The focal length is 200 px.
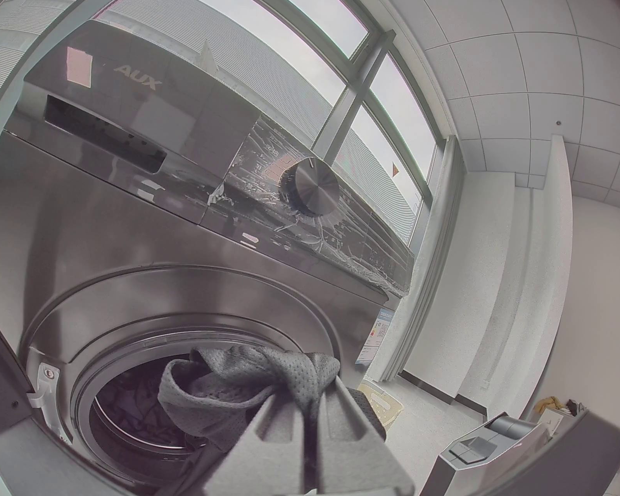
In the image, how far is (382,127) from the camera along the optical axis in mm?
1379

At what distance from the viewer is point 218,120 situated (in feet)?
0.451

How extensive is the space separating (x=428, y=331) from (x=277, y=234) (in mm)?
2473

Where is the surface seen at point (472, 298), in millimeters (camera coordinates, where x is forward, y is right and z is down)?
(1812, 1797, 527)

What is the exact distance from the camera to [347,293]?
0.262 m

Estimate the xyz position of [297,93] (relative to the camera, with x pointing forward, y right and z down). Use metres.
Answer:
(0.966, -0.061, -0.864)

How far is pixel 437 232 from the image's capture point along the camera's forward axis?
5.931 feet

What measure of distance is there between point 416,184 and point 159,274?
2229 mm

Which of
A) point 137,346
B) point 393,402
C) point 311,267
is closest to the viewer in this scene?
point 137,346

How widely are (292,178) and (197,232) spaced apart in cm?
9.5

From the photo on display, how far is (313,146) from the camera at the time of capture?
3.595 ft

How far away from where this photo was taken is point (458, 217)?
2.195 m

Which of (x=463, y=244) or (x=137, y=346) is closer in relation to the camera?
(x=137, y=346)

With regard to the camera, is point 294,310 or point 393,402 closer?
point 294,310

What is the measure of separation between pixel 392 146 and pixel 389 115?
0.824 ft

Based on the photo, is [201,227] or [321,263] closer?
[201,227]

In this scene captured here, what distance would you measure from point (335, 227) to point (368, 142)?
4.593 feet

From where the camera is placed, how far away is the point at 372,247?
275 mm

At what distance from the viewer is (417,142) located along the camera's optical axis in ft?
5.913

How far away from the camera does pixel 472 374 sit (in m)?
1.601

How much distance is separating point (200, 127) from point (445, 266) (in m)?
2.630

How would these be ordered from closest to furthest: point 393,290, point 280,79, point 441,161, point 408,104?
1. point 393,290
2. point 280,79
3. point 408,104
4. point 441,161

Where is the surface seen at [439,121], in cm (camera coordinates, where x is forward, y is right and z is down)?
(185.2, 148.5, -146.0)
